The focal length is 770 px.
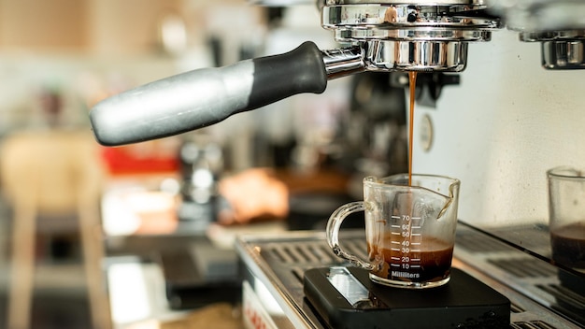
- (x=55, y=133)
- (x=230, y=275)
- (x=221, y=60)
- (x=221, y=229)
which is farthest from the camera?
(x=55, y=133)

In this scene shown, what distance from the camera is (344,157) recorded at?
2.55 m

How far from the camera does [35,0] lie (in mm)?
5418

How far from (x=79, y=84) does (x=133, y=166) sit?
2877 mm

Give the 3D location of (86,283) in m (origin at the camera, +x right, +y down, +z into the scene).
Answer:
(-0.98, 0.57, 3.68)

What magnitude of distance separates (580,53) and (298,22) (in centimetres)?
132

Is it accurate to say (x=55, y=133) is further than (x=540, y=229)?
Yes

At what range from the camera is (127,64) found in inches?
208

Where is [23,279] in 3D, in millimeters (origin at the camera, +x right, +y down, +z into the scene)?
(-1241, 533, 3572)

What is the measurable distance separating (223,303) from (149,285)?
0.21 m

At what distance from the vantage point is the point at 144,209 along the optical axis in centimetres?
196

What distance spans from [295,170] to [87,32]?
332cm

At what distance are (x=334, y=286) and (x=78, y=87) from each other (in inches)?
200

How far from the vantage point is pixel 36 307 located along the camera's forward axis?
335 cm

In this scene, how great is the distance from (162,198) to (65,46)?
3760 mm

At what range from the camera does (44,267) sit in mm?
3867

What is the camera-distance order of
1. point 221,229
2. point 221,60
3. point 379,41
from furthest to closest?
1. point 221,60
2. point 221,229
3. point 379,41

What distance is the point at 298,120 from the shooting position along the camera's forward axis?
3215mm

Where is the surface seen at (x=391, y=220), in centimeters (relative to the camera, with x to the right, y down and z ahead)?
(8, 4, 62)

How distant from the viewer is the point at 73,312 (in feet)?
10.8

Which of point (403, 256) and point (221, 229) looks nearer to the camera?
point (403, 256)

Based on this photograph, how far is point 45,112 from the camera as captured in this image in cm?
523

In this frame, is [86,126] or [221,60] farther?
[86,126]
